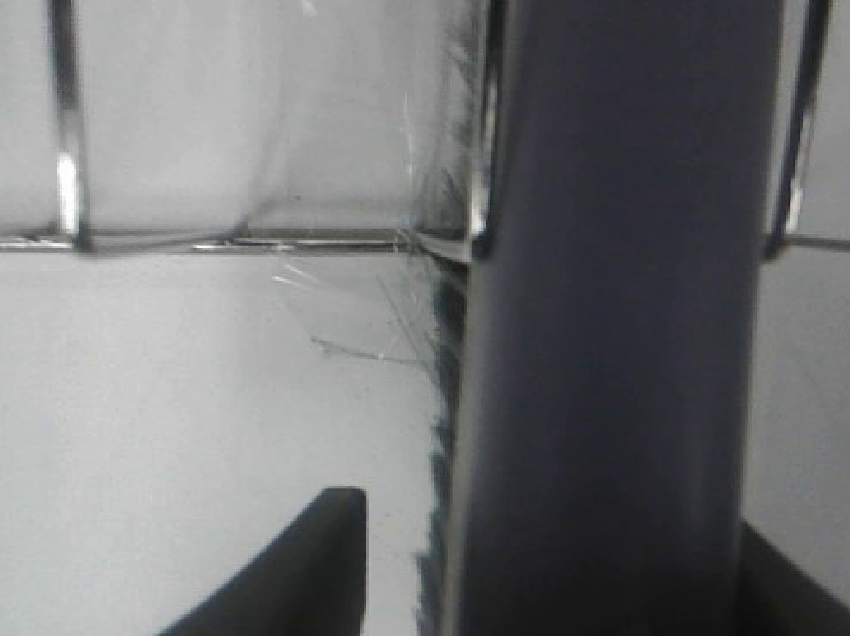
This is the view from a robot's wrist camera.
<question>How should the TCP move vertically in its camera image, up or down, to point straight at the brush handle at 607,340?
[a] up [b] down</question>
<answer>[a] up</answer>
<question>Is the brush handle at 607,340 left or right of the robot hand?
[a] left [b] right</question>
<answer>[b] right</answer>
